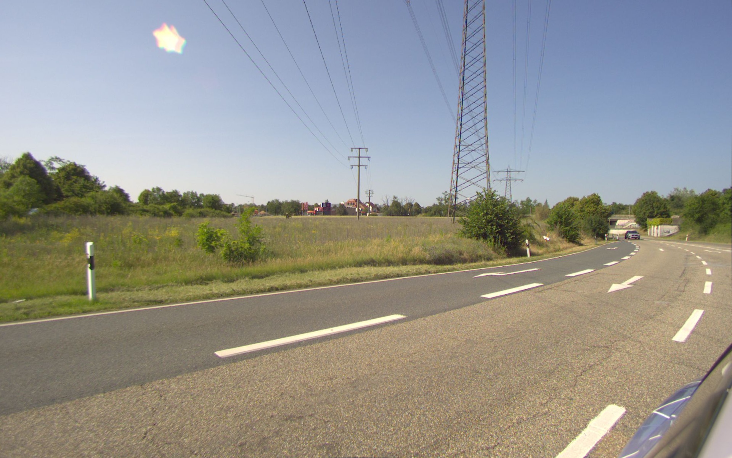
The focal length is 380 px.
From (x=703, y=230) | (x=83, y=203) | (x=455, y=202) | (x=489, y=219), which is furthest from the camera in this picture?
(x=703, y=230)

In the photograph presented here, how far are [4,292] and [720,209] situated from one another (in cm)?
9475

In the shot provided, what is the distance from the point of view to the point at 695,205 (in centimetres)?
7101

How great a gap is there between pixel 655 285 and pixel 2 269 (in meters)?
17.1

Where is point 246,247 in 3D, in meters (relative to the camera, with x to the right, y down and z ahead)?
(-3.97, 0.78, 13.09)

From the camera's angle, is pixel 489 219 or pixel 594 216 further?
pixel 594 216

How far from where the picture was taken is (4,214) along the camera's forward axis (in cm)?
3022

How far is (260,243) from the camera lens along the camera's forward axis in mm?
13702

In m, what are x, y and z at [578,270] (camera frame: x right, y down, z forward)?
(8.13, 1.63, 14.16)

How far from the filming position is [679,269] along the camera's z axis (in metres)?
14.7

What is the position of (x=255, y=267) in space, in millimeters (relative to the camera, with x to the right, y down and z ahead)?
(-3184, 1243, 11421)

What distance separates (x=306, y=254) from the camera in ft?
49.1

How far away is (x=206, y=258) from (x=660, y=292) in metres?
13.2

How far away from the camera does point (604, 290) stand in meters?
9.26

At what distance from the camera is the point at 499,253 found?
23016 millimetres

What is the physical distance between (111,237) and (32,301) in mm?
12716

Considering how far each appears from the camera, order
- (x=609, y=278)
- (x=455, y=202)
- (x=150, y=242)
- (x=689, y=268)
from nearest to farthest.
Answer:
(x=609, y=278) < (x=689, y=268) < (x=150, y=242) < (x=455, y=202)

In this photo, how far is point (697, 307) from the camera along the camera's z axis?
739cm

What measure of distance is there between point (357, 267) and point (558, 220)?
38712 mm

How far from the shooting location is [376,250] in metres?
15.5

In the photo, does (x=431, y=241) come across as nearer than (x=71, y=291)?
No

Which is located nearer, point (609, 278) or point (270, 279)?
point (270, 279)

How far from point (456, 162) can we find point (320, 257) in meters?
48.3
